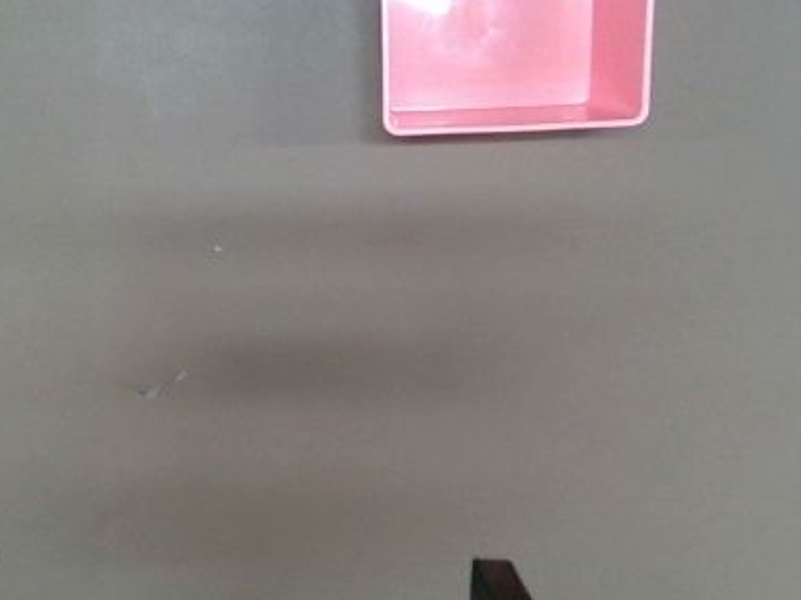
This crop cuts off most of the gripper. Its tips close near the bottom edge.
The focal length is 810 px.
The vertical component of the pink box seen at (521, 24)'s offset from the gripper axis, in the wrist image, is 18.0 cm up.
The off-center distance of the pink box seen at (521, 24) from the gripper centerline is 15.3 cm to the right.
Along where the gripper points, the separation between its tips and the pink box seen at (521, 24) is 35.0 cm.
